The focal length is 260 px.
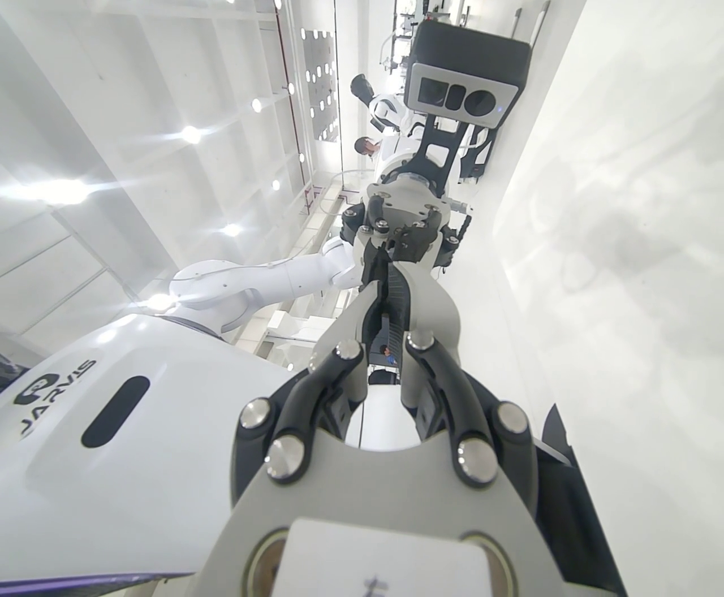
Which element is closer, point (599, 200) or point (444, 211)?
point (444, 211)

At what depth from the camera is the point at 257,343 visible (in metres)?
4.605

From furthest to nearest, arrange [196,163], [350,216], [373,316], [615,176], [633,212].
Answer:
[196,163], [615,176], [633,212], [350,216], [373,316]

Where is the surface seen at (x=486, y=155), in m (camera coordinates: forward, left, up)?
(2.714, -1.106, 1.337)

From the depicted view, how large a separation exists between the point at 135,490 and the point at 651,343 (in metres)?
0.481

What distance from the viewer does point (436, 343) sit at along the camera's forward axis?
0.085m

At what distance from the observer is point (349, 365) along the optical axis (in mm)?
80

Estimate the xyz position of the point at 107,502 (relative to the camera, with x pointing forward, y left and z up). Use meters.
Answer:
(0.234, 0.259, -0.210)

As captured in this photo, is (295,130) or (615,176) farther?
(295,130)

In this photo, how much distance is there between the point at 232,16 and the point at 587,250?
667.0 cm

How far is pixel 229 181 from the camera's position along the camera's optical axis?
15.774 feet

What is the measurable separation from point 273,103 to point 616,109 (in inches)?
268.72

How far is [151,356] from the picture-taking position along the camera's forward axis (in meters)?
0.313

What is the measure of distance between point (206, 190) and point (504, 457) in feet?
18.478

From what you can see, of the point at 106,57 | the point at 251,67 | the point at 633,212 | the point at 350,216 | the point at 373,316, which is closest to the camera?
the point at 373,316

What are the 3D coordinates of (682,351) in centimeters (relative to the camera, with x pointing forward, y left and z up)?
(17.6, -20.9, -5.1)

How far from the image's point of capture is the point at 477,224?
2831mm

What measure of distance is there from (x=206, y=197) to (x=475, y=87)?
5.532m

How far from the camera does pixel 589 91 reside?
303 mm

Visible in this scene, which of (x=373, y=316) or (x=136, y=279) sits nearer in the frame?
(x=373, y=316)

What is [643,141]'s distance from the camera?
227 mm

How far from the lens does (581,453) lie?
0.247 meters

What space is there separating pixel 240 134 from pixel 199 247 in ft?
7.566
